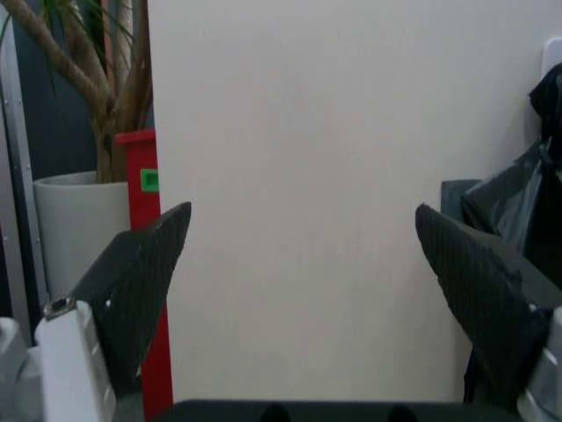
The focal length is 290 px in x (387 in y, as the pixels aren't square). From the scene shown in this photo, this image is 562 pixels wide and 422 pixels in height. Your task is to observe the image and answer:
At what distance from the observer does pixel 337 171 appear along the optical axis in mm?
451

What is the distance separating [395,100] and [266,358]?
0.385m

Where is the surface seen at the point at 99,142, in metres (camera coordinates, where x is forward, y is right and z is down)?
(0.850, -0.545, -0.157)

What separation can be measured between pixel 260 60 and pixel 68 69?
26.02 inches

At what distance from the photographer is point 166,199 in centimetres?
50.2

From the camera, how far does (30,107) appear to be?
930 millimetres

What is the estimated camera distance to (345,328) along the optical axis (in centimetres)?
47.9

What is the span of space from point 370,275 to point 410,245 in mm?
71

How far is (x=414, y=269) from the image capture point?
449 millimetres

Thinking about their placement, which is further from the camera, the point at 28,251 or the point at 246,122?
the point at 28,251

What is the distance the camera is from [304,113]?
44.8cm

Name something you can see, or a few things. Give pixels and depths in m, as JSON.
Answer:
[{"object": "wall", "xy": [303, 272], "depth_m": 0.479}]

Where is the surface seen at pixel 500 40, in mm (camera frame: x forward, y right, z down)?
(393, 304, -179)

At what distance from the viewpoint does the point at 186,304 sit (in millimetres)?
521

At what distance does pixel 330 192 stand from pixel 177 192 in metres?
0.263

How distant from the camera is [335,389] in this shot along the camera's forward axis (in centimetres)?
49.5

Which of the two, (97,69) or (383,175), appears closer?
(383,175)
